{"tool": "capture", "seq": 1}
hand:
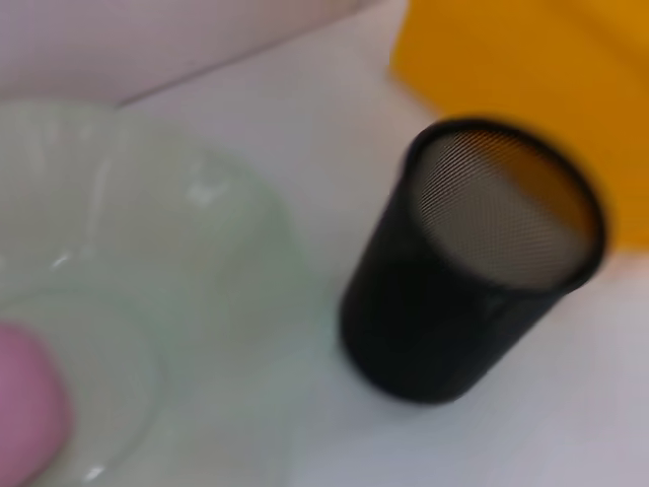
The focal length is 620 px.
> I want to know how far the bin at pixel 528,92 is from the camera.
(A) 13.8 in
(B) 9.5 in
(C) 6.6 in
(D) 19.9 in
(A) 13.8 in
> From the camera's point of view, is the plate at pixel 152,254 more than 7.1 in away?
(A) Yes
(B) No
(A) Yes
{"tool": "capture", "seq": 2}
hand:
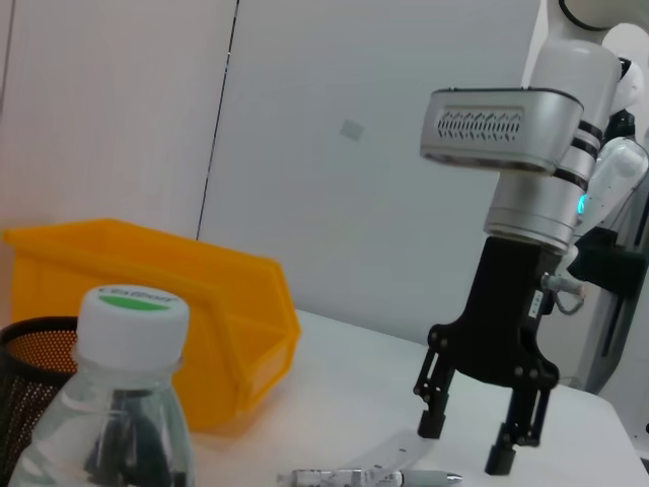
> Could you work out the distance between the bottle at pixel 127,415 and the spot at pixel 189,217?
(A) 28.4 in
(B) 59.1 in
(A) 28.4 in
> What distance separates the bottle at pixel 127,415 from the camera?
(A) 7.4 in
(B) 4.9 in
(A) 7.4 in
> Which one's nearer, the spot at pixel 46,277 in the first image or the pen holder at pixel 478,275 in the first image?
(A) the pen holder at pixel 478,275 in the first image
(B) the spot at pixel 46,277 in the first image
(A) the pen holder at pixel 478,275 in the first image
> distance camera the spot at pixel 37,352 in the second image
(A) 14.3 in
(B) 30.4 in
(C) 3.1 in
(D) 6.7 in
(A) 14.3 in
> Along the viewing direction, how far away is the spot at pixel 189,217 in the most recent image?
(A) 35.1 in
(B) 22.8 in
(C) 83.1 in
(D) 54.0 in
(A) 35.1 in
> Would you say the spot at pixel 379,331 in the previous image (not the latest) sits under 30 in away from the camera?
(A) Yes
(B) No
(A) Yes
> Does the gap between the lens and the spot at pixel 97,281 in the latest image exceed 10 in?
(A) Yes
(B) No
(A) Yes
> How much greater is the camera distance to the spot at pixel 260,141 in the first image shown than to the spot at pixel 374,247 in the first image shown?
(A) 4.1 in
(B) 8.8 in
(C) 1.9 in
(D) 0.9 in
(A) 4.1 in
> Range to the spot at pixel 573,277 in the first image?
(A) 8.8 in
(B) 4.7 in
(A) 8.8 in
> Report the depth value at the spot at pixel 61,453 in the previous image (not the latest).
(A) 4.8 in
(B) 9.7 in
(B) 9.7 in
